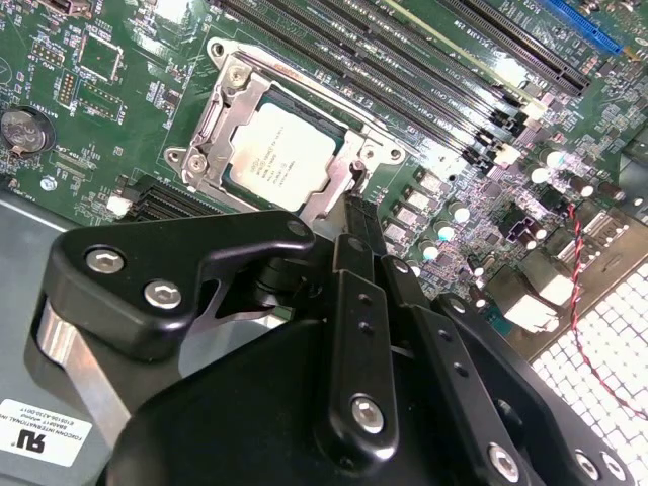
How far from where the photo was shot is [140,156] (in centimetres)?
19.9

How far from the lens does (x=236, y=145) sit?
18.8cm

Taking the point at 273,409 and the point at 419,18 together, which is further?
the point at 419,18

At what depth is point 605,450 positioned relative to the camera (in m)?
0.086

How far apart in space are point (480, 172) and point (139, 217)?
17.7 centimetres

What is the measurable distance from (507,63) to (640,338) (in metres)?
0.131

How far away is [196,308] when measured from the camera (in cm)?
7.6

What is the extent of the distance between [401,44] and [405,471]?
16.3 cm

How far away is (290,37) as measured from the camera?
171 millimetres

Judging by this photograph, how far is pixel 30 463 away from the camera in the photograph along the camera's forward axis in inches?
5.03

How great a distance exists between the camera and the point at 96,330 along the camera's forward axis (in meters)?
0.070

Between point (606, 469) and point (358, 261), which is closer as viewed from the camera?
point (606, 469)

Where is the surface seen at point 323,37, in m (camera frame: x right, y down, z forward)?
(0.000, -0.086, 0.171)

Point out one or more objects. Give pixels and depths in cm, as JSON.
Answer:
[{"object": "cover", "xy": [215, 113], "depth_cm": 18.3}, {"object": "cpu", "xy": [281, 152], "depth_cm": 18.8}]

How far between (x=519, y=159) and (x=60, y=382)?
202 mm

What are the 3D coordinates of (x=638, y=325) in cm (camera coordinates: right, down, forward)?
(13.6, 3.7, 17.1)

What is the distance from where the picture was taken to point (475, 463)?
63mm

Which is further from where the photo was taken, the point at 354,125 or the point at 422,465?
the point at 354,125
